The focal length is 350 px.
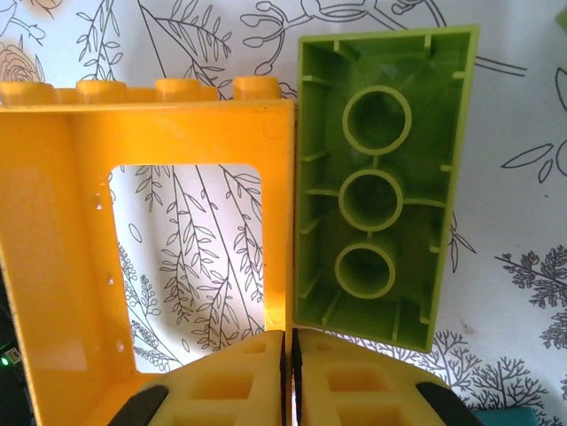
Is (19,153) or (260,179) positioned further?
(260,179)

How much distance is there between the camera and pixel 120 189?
0.412 ft

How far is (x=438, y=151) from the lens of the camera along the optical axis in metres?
0.077

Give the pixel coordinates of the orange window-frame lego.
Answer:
[53, 249]

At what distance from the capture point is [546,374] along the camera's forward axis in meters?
0.087

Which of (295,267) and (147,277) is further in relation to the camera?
(147,277)

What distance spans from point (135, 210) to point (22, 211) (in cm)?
4.7

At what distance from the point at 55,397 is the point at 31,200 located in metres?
0.052

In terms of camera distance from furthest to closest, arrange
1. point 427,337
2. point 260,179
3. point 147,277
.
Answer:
point 147,277 → point 260,179 → point 427,337

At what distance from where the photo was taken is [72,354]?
0.092 m

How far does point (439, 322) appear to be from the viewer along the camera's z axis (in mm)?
94

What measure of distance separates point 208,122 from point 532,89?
0.250ft

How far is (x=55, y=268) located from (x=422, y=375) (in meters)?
0.088

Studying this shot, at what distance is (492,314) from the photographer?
8.9 cm

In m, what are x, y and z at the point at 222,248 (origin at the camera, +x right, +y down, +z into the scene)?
(-0.021, 0.012, 0.115)

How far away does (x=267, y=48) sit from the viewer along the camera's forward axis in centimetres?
9.2

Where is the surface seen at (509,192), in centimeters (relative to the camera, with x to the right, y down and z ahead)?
(5.2, -0.5, 8.0)

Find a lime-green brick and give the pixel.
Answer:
(381, 186)

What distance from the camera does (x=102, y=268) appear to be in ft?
0.326
